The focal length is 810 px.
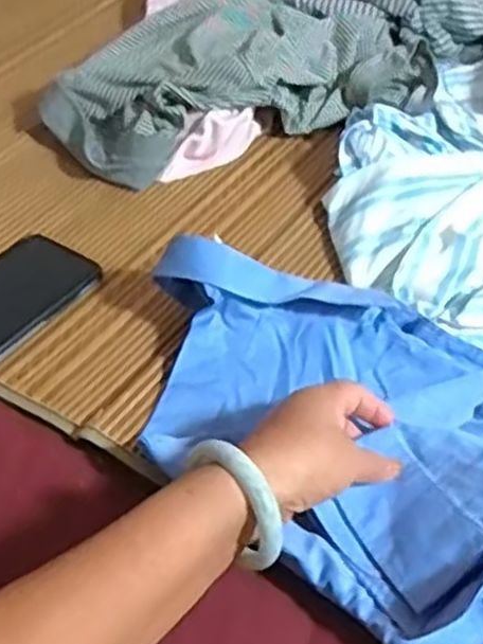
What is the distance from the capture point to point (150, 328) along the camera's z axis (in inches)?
24.92

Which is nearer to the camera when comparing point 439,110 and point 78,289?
point 78,289

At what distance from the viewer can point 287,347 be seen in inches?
23.26

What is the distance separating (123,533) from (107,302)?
0.959 feet

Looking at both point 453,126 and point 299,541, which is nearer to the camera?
point 299,541

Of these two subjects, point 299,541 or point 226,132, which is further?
point 226,132

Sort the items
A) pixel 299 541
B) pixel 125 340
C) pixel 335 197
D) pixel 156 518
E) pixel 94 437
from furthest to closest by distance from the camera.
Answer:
1. pixel 335 197
2. pixel 125 340
3. pixel 94 437
4. pixel 299 541
5. pixel 156 518

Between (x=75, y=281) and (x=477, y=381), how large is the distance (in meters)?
0.323

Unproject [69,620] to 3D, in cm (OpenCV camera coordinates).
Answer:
(-7.8, 13.5, 36.2)

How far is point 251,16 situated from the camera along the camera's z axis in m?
0.826

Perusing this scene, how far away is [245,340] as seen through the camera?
1.942 feet

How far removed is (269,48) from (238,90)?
0.055 metres

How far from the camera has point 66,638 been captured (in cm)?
36.0

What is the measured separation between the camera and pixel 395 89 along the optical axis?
814 mm

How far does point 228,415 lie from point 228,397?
0.013 meters

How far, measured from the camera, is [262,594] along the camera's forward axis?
49.6 cm

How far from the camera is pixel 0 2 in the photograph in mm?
972

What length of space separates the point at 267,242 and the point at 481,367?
0.217m

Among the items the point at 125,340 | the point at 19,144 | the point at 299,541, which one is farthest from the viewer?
the point at 19,144

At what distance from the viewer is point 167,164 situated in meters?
0.754

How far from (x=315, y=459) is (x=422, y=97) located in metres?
0.486

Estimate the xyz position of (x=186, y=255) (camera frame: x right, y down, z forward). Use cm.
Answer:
(-3.9, -4.7, 59.8)

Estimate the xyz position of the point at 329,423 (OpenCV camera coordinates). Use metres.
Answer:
(0.052, 0.059, 0.468)
